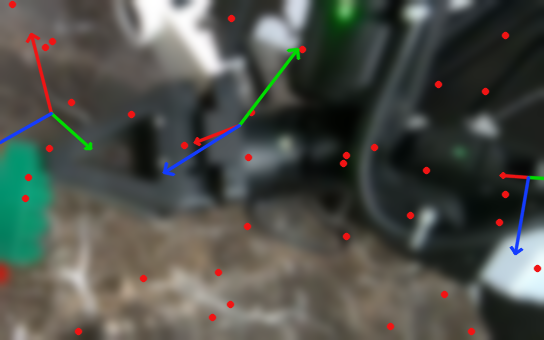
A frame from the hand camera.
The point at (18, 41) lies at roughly 361 millimetres from the camera.
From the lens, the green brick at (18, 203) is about 206 millimetres away.
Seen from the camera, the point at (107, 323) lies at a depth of 290 millimetres.
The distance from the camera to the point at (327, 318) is 476 millimetres.
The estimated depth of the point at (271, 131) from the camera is 278 millimetres.
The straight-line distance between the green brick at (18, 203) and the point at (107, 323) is 123 millimetres.
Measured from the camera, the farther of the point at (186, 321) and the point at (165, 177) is the point at (186, 321).
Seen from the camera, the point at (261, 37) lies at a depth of 716 millimetres.
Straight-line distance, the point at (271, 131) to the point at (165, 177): 73 millimetres.
